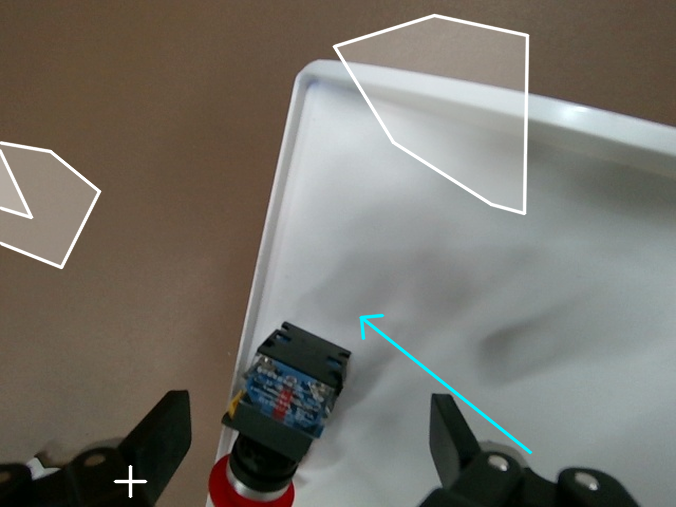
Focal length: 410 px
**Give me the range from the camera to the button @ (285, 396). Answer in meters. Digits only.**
0.156

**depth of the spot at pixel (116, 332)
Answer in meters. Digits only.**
0.393

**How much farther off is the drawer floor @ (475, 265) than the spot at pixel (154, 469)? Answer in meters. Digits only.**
0.053

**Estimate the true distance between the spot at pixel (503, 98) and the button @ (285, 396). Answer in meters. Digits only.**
0.125

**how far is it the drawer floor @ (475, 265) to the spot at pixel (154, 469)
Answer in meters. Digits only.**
0.138

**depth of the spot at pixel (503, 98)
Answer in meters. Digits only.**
0.104

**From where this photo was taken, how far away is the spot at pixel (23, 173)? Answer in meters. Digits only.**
0.366

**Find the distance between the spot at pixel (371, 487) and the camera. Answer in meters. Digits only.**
0.225

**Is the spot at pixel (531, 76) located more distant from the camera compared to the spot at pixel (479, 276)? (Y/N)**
Y

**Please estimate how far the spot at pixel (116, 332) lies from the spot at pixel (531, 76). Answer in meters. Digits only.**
0.410

